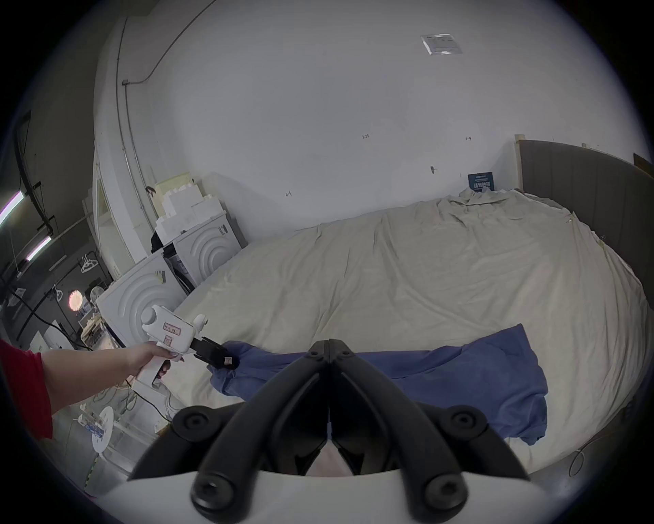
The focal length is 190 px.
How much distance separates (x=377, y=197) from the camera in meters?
1.152

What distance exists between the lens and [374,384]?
6.4 centimetres

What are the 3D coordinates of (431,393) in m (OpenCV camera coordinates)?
(0.153, 0.191, 0.212)

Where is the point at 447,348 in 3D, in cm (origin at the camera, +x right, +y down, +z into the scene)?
(21.3, 15.2, 27.7)

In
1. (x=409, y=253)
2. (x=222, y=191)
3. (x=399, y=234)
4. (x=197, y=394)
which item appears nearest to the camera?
(x=197, y=394)

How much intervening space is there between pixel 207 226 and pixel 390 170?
1.361 metres

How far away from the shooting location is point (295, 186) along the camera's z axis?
4.237 ft

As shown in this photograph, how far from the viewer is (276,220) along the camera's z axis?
149.5cm

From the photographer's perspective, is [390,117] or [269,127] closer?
[390,117]

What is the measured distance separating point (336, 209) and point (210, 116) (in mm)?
1385

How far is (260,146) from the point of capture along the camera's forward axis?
3.929 feet

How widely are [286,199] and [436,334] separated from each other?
1311mm

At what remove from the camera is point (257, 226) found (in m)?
1.587

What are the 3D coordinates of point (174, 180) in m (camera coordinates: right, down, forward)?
(-1.268, -0.676, 1.184)

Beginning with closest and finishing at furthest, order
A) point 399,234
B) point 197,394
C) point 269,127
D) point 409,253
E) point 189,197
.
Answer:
point 197,394, point 409,253, point 399,234, point 269,127, point 189,197

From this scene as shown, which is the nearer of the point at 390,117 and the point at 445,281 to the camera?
the point at 445,281

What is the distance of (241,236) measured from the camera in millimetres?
1699

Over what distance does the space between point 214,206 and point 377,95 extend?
57.79 inches

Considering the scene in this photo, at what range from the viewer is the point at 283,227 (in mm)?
1505

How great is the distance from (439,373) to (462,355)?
5.0 cm

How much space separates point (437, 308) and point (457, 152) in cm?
101.5

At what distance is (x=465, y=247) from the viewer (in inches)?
19.80

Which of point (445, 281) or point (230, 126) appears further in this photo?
point (230, 126)
